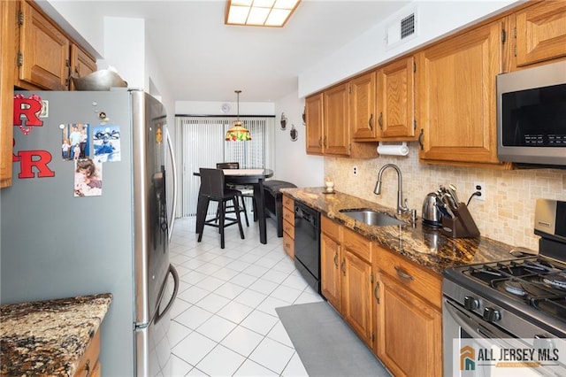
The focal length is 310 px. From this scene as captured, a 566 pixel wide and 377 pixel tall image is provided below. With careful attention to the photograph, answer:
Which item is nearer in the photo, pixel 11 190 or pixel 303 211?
pixel 11 190

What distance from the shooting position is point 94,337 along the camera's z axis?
1.18 m

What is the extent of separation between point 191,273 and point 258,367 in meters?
1.84

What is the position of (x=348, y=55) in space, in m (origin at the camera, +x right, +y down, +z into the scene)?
(0.62, -1.27, 2.97)

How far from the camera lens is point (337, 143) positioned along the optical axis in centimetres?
329

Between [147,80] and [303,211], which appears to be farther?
[303,211]

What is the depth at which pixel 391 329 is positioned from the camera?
5.89 ft

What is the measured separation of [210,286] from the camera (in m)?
3.31

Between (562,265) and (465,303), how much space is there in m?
0.57

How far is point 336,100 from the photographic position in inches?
129

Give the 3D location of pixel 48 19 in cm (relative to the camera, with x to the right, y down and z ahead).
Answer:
(-125, -90, 166)

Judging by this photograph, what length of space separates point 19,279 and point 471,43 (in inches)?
95.3

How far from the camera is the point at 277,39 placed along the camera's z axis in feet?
9.64

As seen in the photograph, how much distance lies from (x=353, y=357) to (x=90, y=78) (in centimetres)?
230

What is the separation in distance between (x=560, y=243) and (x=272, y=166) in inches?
239

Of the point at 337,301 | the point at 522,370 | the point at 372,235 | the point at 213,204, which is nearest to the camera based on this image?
the point at 522,370

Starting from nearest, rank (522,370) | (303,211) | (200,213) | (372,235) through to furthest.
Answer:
(522,370) < (372,235) < (303,211) < (200,213)

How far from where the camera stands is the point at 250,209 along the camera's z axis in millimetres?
7352

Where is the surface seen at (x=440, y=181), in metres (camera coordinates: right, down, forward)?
(1.14, -0.05, 2.26)

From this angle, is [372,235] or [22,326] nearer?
[22,326]

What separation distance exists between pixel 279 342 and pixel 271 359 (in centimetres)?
20

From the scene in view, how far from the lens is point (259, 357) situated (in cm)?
216

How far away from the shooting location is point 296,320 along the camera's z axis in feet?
8.58
